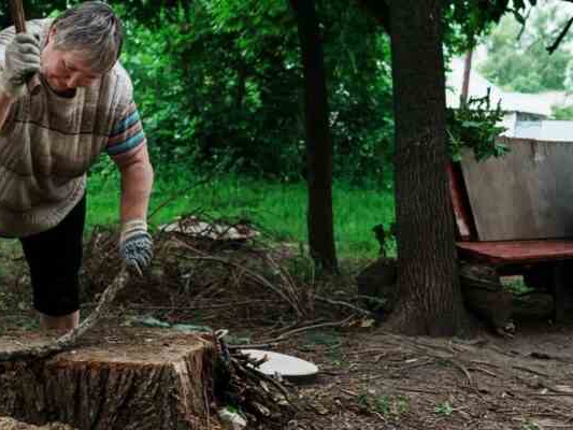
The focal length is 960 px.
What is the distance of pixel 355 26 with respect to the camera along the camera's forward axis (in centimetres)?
892

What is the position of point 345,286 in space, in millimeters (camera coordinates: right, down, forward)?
(425, 515, 6915)

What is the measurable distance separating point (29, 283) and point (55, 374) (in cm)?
344

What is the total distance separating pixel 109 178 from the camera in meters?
15.7

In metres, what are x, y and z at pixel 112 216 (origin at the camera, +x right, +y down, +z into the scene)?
(-1.96, 0.02, 10.73)

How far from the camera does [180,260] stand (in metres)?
6.50

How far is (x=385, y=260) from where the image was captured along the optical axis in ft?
19.4

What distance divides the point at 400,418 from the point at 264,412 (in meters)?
0.65

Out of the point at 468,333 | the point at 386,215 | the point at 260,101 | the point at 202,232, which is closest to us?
the point at 468,333

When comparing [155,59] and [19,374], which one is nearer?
[19,374]

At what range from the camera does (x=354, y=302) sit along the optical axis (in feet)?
19.5

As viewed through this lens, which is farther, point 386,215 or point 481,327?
point 386,215

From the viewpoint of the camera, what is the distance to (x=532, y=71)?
2680 inches

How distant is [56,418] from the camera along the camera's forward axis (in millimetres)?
3018

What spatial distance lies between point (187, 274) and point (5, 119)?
328cm

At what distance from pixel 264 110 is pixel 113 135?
40.8ft

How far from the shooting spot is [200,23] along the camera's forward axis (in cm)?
1403

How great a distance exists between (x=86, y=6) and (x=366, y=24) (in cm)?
608

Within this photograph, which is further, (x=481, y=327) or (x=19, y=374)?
(x=481, y=327)

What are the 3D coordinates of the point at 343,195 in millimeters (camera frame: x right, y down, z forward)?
(865, -303, 14596)

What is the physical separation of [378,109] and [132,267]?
13760 millimetres

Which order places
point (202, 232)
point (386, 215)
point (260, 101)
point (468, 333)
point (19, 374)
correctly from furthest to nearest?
1. point (260, 101)
2. point (386, 215)
3. point (202, 232)
4. point (468, 333)
5. point (19, 374)

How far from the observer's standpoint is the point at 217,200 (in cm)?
1291
